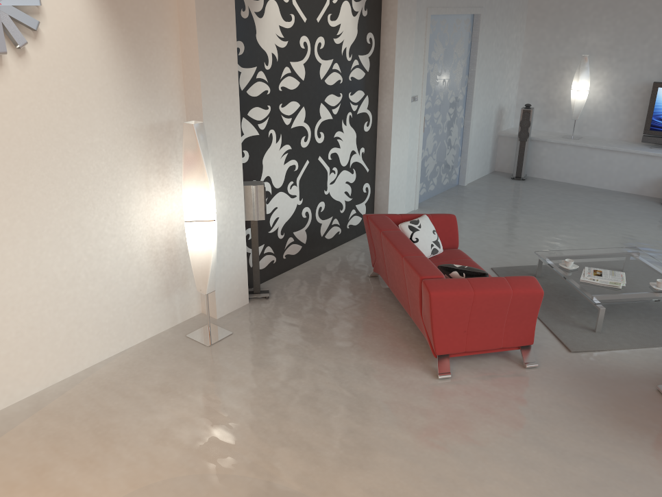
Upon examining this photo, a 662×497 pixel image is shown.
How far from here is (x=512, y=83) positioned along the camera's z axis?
10.0 meters

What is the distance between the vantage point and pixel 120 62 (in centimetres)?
426

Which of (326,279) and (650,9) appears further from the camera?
(650,9)

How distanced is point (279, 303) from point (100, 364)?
168 cm

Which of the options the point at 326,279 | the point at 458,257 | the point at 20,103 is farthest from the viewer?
the point at 326,279

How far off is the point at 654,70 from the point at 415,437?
7602 millimetres

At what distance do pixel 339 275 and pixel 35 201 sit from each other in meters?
3.10

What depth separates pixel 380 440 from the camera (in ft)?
12.7

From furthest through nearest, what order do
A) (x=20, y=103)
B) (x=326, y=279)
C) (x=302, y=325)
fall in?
(x=326, y=279)
(x=302, y=325)
(x=20, y=103)

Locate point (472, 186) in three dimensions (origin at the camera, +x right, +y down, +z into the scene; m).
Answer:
(2.17, -0.95, 9.36)

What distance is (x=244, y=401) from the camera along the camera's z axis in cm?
425

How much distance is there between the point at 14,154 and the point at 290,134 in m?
2.67

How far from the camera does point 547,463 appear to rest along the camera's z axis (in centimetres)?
371

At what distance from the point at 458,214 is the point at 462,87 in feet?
6.57

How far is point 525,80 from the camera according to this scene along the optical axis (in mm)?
10149

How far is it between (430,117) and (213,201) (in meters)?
4.50

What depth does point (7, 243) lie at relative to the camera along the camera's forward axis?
390 centimetres

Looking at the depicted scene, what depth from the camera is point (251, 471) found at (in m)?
3.61

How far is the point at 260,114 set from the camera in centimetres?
549

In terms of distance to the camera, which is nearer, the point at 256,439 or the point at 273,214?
the point at 256,439

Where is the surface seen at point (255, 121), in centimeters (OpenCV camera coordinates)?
(-67, -114, 546)

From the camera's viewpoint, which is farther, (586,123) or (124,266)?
(586,123)

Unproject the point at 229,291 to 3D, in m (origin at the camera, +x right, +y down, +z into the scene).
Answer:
(-0.91, 0.38, 5.40)
